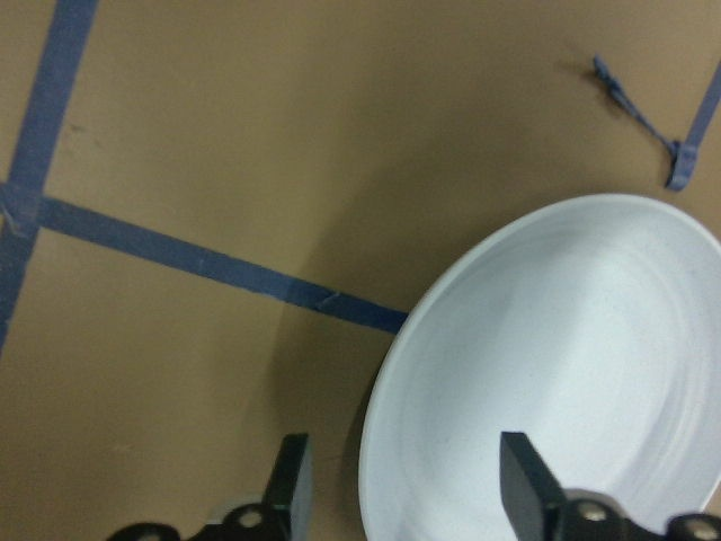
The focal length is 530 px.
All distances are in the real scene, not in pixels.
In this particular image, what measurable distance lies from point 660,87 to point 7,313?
26.0cm

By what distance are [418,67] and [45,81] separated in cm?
11.6

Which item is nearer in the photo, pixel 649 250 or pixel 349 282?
pixel 349 282

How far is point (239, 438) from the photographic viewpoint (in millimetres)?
202

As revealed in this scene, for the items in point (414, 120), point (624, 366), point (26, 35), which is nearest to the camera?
point (26, 35)

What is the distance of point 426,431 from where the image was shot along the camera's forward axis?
8.84 inches

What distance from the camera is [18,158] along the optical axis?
0.499ft

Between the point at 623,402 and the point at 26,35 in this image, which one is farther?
the point at 623,402

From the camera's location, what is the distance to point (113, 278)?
0.17m

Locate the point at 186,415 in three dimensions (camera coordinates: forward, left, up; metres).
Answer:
(0.192, 0.067, -0.053)

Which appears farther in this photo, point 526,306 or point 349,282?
point 526,306

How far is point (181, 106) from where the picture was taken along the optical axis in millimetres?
163

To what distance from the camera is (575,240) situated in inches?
8.67

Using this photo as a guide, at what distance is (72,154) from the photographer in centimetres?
15.6

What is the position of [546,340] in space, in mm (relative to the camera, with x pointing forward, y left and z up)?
(233, -78, -32)

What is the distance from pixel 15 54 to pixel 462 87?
0.14m

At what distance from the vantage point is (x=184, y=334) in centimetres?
18.3

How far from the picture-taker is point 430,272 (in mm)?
211

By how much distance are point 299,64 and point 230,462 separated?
0.15m

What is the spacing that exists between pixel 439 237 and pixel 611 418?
13.6 centimetres

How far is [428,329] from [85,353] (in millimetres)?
123

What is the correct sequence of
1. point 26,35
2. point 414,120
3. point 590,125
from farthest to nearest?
point 590,125
point 414,120
point 26,35

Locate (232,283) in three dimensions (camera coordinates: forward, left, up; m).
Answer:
(0.184, 0.048, -0.005)
